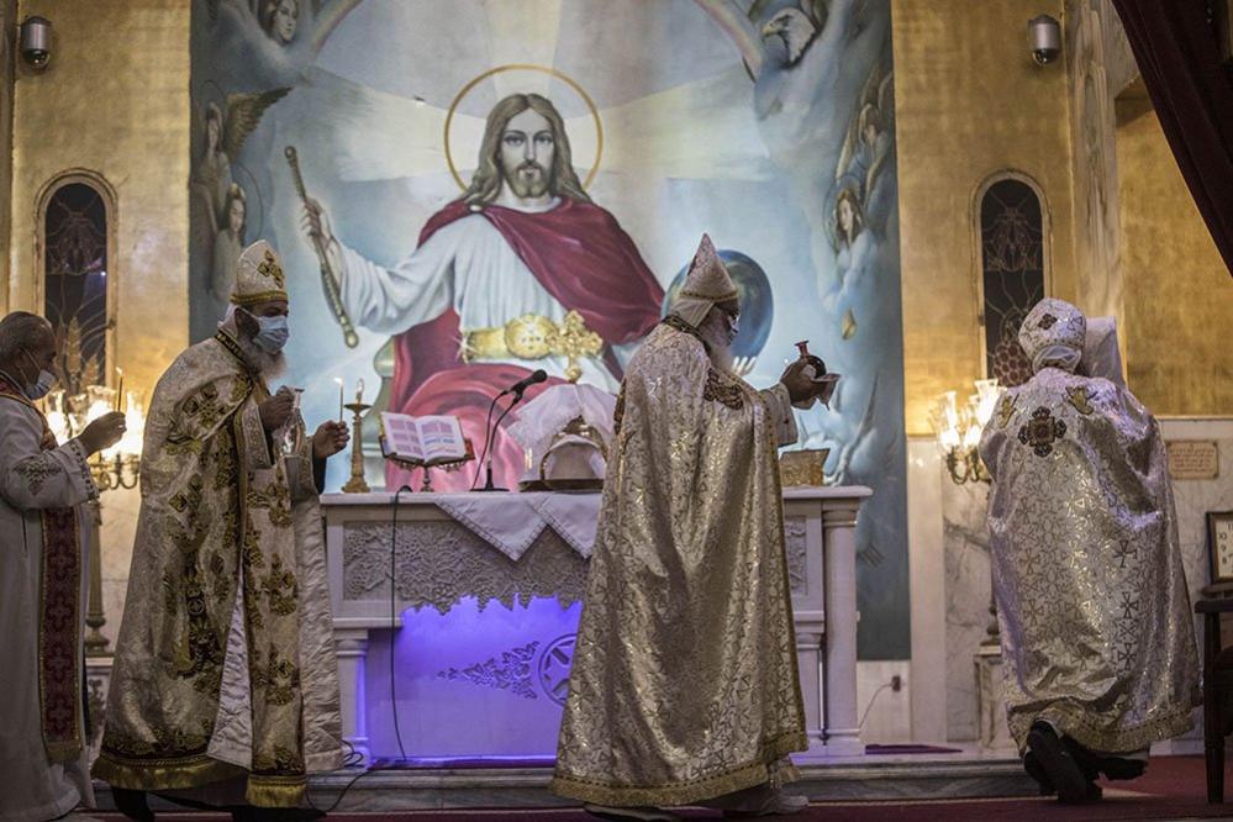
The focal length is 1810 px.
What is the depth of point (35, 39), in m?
11.26
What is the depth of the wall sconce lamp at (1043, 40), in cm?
1171.9
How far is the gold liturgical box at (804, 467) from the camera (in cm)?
863.3
